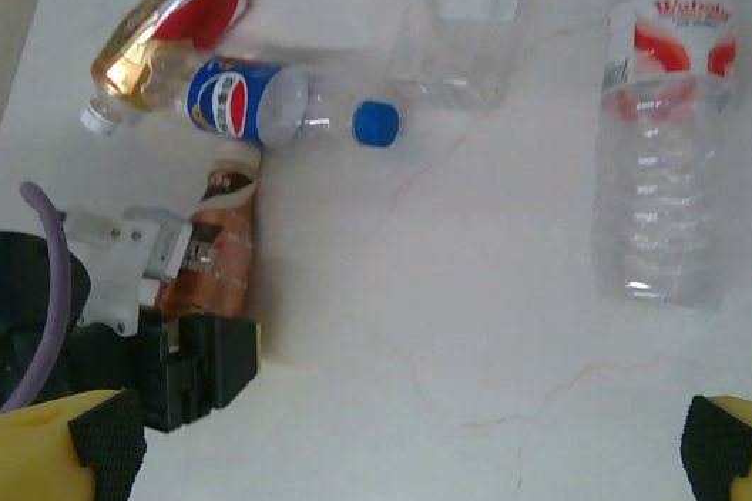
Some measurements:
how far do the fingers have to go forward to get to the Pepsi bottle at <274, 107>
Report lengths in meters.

About 0.315 meters along the axis.

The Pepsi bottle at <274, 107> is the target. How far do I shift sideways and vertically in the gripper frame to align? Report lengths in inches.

Move the gripper 3.8 inches left and 1.3 inches down.

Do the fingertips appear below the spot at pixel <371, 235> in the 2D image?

Yes.

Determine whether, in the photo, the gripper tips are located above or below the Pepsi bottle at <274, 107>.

The gripper tips appear below the Pepsi bottle at <274, 107> in the photo.

